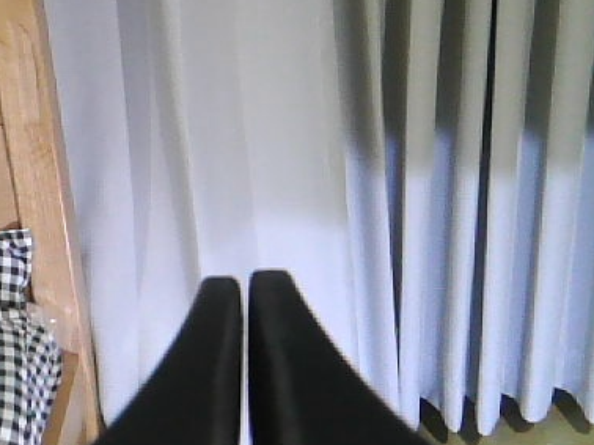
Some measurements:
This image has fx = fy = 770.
<question>Find the depth of point x=173, y=272. (in centimeters) Leave out the unit.</question>
<answer>115.8</answer>
<question>What's the depth of point x=371, y=68 in this frame? (in centimeters) Leave out the unit.</question>
<answer>119.1</answer>
<question>distance point x=443, y=29 and point x=535, y=194
(in centimeters) Leave out the unit.</question>
<answer>33.4</answer>
<question>Compute the norm of the vector from point x=173, y=272 to point x=371, y=68. (in centimeters) Leave out the unit.</question>
<answer>43.1</answer>
<question>What distance separates point x=117, y=76 from the camera? (in centimeters) Leave out the unit.</question>
<answer>110.3</answer>
<question>Give me the range from the camera to point x=175, y=62. (in centimeters) Leave out the unit.</question>
<answer>102.3</answer>
